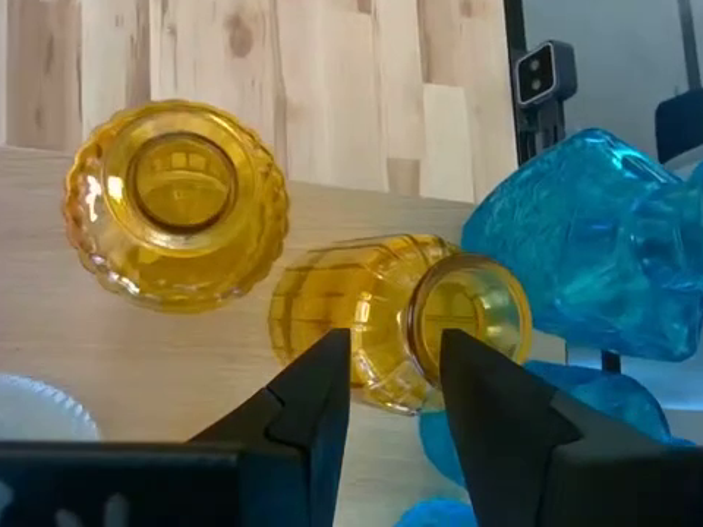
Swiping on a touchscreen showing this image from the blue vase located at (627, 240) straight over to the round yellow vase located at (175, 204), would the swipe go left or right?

left

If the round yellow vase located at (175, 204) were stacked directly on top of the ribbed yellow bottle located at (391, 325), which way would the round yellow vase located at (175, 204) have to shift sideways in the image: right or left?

right

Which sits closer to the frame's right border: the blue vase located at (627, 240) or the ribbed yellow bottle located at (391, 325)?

the blue vase

